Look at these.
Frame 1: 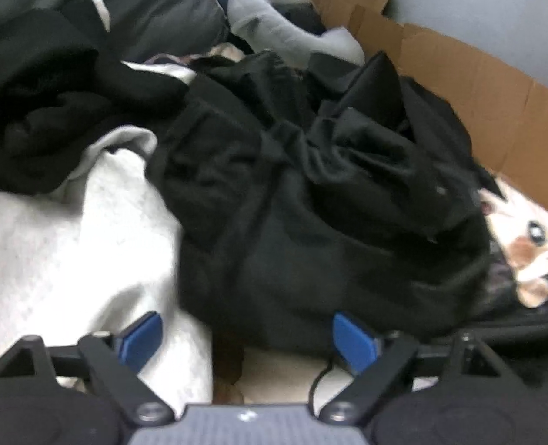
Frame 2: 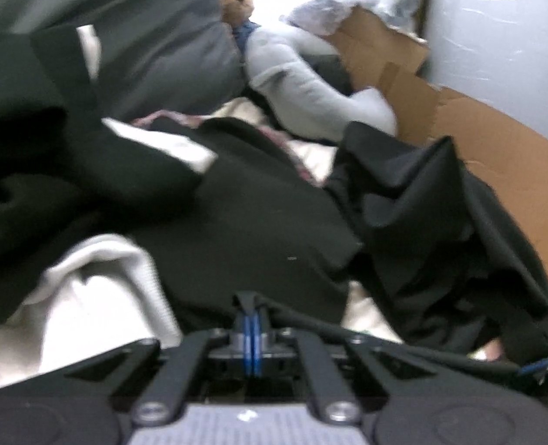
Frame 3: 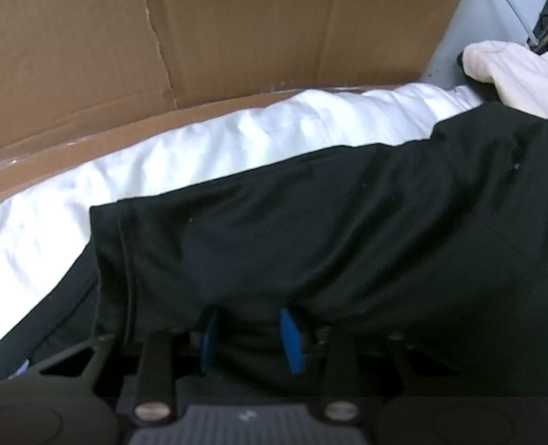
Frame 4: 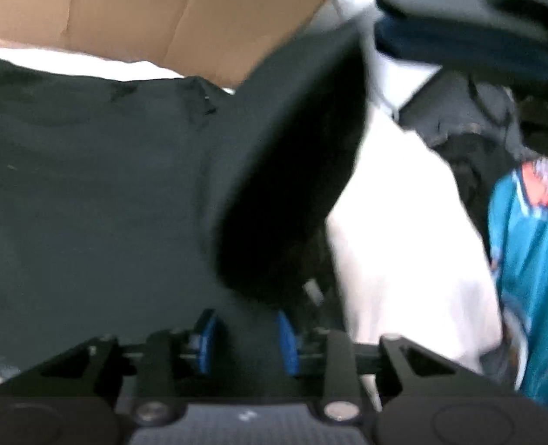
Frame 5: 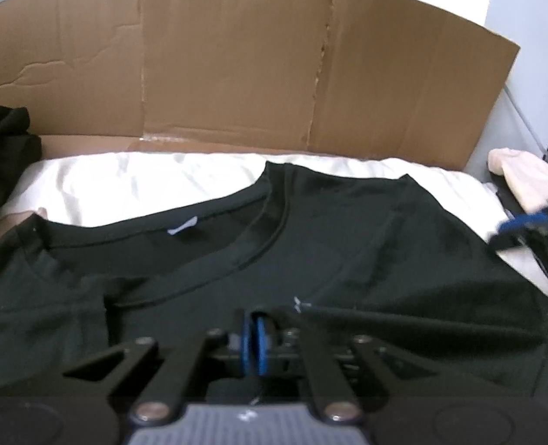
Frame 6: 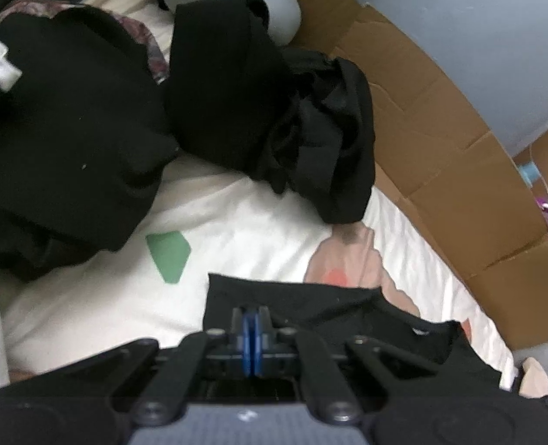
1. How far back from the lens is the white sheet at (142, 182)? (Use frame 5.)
25.7cm.
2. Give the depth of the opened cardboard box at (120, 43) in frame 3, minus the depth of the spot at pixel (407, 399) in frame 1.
10.3cm.
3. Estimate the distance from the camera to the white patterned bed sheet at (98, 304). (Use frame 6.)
23.4cm.
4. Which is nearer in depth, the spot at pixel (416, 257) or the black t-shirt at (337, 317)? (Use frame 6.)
The black t-shirt at (337, 317).
